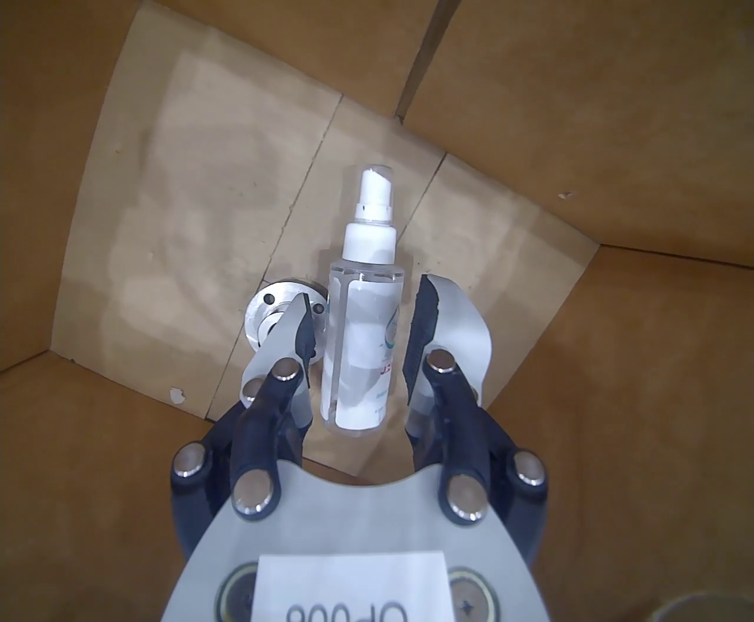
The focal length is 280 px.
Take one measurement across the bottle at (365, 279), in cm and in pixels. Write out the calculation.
Actual span ≈ 13.3 cm
Edge pixels: (346, 433), (380, 166)
Apparent span = √((380 − 346)² + (433 − 166)²) = 269 px
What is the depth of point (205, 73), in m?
0.136
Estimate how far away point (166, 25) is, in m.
0.128
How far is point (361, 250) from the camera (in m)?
0.132
